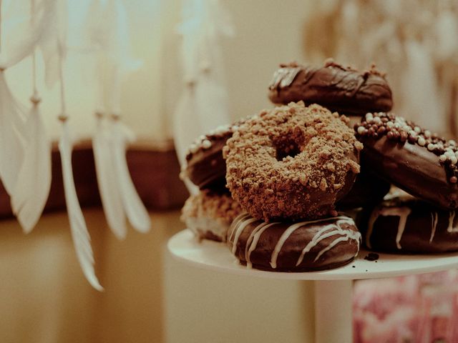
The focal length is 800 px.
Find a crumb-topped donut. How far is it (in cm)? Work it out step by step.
Position in the image: (292, 163)
Edge pixels: (226, 179), (361, 146)
Apparent span = √((361 - 226)² + (179 - 146)²) = 139 px
True span ≈ 9.1 cm
Distance = focal length · true span / apparent span = 800 · 9.1 / 139 = 52.4 cm
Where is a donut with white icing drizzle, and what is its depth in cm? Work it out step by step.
Position in the image: (294, 243)
Edge pixels: (228, 243), (358, 243)
Apparent span = 358 - 228 = 130 px
True span ≈ 8.4 cm
Distance = focal length · true span / apparent span = 800 · 8.4 / 130 = 51.7 cm
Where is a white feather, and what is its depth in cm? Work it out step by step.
Position in the image: (76, 211)
Edge pixels: (63, 124), (96, 289)
Apparent span = √((96 - 63)² + (289 - 124)²) = 168 px
True span ≈ 12.8 cm
Distance = focal length · true span / apparent span = 800 · 12.8 / 168 = 61.0 cm
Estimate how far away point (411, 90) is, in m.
0.89
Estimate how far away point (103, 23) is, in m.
0.67
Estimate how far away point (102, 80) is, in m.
0.72
